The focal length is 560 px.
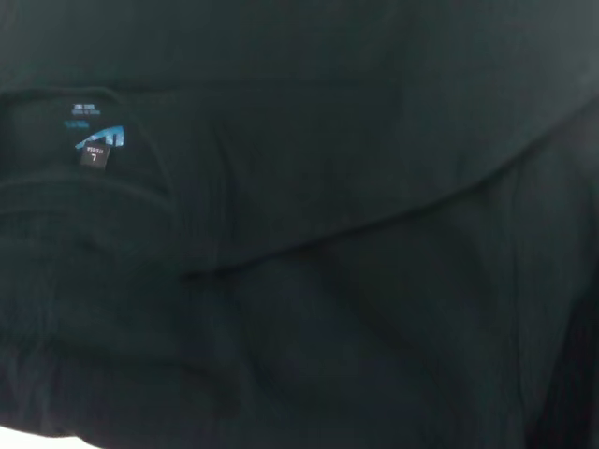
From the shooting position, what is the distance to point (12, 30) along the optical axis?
1.273 feet

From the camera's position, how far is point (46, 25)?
1.239 ft

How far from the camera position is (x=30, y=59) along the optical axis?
0.370m

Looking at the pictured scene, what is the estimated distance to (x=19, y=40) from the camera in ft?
1.251

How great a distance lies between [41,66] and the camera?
36.3 centimetres
